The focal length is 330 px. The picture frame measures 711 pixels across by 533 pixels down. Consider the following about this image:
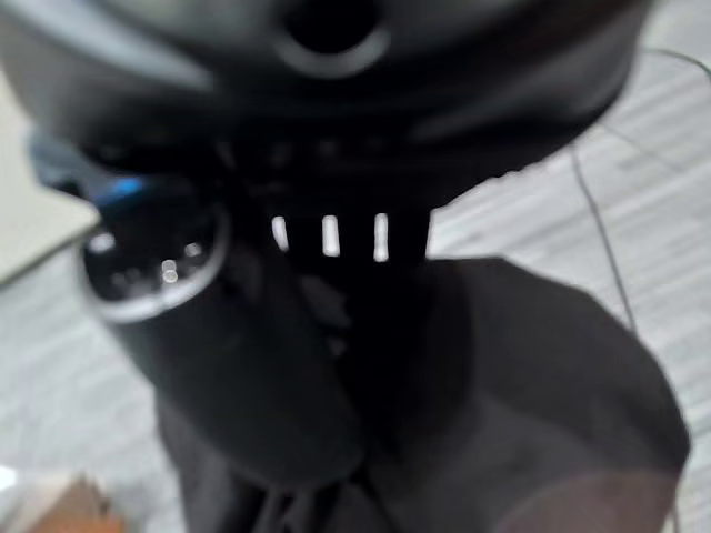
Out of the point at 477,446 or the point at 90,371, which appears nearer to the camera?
the point at 477,446

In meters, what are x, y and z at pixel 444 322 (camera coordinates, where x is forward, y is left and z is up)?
(0.100, -0.027, -0.013)

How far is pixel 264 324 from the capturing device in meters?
0.062

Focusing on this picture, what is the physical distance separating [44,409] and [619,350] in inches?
62.34

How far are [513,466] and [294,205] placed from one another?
84mm

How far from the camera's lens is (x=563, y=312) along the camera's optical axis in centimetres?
10.4

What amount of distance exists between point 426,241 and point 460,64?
0.206ft

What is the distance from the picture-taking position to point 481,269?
10.6 cm

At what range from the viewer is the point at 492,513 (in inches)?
3.19

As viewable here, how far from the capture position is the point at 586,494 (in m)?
0.077

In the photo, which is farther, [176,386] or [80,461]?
[80,461]

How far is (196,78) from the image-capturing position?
4.7 cm

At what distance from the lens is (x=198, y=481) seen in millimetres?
95

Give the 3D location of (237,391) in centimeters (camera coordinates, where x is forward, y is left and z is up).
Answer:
(6.4, 2.2, -2.2)

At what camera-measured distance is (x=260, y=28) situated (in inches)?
1.70

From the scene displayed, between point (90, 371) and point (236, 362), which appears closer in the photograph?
point (236, 362)

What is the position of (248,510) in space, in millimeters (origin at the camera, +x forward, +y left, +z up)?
(89, 28, -62)

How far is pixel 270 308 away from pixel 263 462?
39mm

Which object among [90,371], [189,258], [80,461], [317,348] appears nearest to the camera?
[189,258]

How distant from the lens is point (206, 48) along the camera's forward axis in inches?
1.73

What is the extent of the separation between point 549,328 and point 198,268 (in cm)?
9.8

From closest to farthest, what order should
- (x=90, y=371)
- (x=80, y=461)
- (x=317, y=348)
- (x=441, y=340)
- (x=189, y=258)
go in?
(x=189, y=258), (x=317, y=348), (x=441, y=340), (x=80, y=461), (x=90, y=371)
